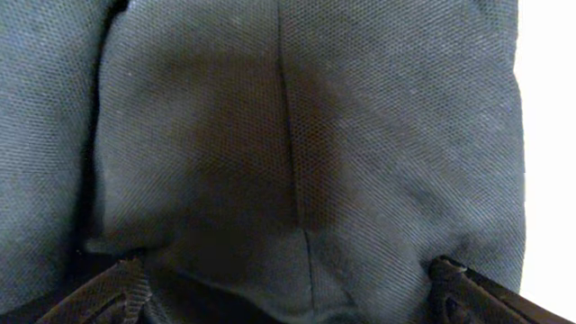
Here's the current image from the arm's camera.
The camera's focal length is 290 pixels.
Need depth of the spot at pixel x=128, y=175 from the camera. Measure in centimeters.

8.5cm.

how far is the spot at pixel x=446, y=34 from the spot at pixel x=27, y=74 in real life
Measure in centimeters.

10.6cm.

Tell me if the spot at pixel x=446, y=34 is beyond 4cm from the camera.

Yes.

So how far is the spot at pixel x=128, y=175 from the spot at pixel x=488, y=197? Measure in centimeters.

10.3cm.

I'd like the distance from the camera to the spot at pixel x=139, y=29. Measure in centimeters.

8.0cm.

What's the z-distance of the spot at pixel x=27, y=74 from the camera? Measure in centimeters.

7.2cm.

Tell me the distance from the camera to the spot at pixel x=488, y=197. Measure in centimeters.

8.2cm.

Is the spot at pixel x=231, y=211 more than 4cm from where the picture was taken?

Yes.

